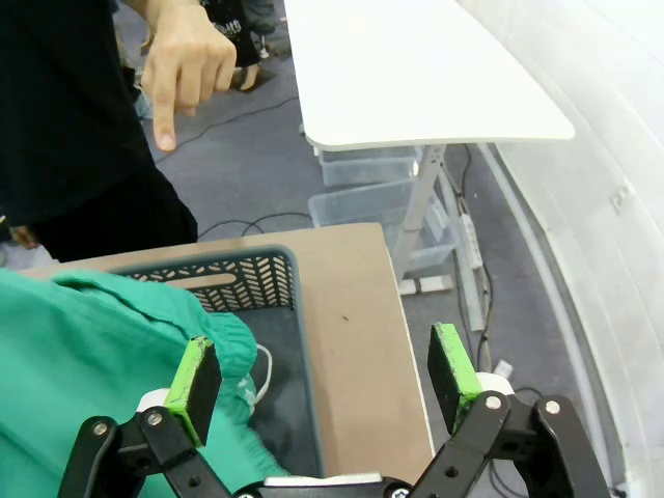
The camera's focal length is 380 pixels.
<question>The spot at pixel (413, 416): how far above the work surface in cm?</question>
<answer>0.0</answer>
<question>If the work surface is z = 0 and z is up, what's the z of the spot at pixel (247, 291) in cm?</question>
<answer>4.9</answer>
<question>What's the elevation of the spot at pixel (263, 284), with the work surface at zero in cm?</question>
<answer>6.3</answer>
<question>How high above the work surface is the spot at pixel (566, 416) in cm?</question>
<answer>34.7</answer>
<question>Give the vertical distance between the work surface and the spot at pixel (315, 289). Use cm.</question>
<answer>0.0</answer>
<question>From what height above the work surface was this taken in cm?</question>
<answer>43.7</answer>
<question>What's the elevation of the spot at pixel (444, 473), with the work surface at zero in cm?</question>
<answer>35.3</answer>
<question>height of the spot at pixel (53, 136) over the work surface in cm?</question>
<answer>13.1</answer>
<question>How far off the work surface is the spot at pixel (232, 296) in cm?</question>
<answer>4.0</answer>
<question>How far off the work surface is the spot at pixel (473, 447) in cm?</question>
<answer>35.0</answer>
